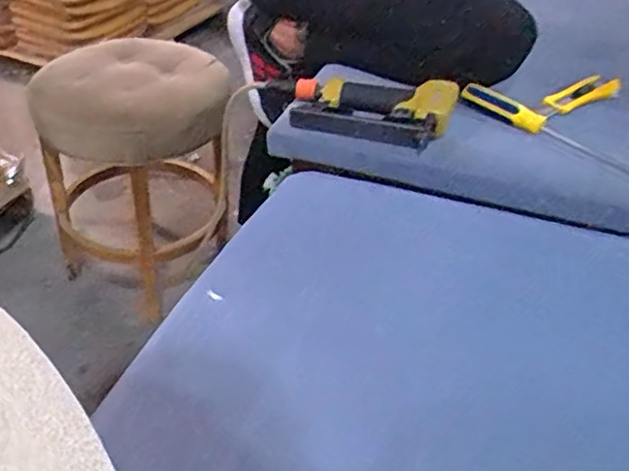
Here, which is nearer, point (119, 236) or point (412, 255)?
point (412, 255)

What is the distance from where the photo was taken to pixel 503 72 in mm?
982

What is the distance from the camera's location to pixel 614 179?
762mm

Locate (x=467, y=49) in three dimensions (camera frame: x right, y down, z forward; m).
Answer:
(0.234, -0.289, 1.039)

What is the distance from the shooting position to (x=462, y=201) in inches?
32.14

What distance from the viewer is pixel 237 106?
1421mm

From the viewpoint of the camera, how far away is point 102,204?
2045 mm

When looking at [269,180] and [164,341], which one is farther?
[269,180]

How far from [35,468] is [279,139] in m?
0.633

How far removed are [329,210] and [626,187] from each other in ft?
1.120

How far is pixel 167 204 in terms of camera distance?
2244 millimetres

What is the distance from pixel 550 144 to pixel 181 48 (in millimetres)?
959

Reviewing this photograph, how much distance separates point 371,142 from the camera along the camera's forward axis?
2.741ft

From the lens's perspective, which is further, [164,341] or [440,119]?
[440,119]

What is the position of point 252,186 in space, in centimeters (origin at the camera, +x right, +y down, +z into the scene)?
(-14.2, -11.2, 146.2)

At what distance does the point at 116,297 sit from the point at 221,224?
35.5 cm

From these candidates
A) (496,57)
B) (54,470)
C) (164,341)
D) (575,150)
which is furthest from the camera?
(496,57)

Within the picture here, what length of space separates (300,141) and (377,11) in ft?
1.423

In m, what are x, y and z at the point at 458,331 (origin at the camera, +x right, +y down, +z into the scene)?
(0.170, 0.116, 0.797)

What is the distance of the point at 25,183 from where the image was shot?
1.918 m

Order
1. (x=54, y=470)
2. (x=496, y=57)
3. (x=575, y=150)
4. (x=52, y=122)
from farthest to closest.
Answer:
(x=52, y=122)
(x=496, y=57)
(x=575, y=150)
(x=54, y=470)

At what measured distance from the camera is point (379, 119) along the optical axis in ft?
2.808

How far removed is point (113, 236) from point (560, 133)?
60.55 inches
